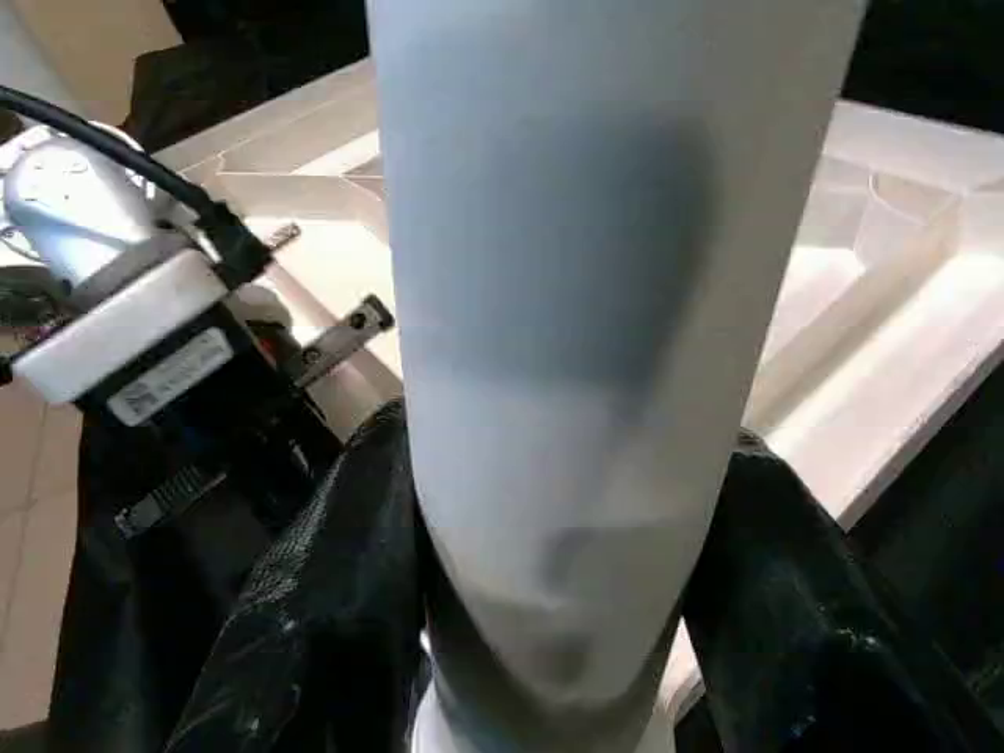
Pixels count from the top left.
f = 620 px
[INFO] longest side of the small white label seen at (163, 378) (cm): 3.5
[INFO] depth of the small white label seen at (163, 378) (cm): 16.9
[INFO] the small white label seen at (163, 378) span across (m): 0.010
